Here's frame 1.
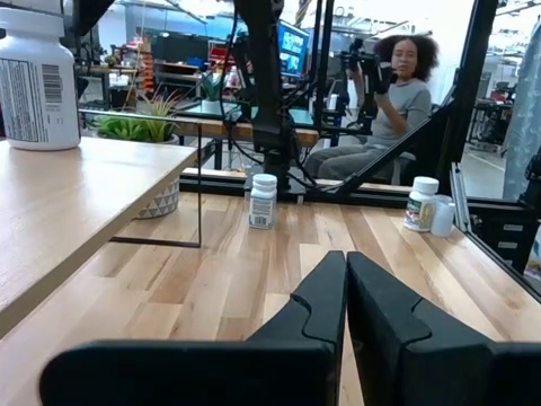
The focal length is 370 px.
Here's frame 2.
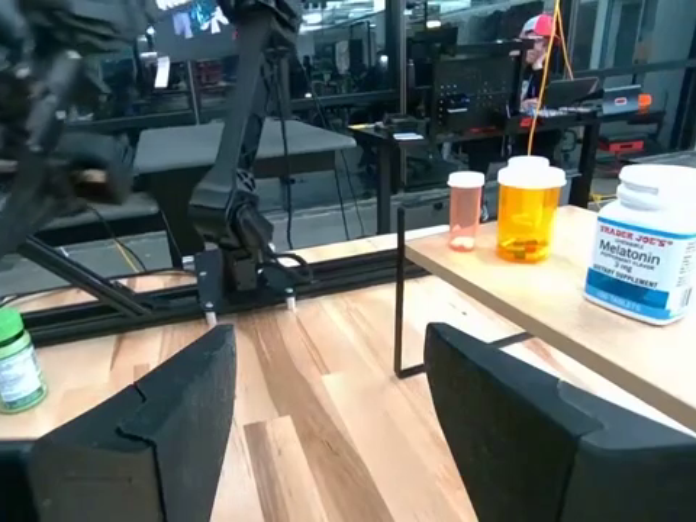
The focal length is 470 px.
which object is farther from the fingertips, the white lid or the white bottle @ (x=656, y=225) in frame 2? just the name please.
The white lid
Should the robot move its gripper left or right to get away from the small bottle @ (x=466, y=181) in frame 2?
Left
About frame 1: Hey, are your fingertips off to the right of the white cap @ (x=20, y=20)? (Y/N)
Y
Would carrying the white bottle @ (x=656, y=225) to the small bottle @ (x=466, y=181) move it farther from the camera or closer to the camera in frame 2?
Farther
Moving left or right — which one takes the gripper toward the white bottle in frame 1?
Left
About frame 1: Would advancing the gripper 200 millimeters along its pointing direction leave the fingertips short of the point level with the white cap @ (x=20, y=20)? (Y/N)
Y
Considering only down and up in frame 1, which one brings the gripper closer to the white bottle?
Up
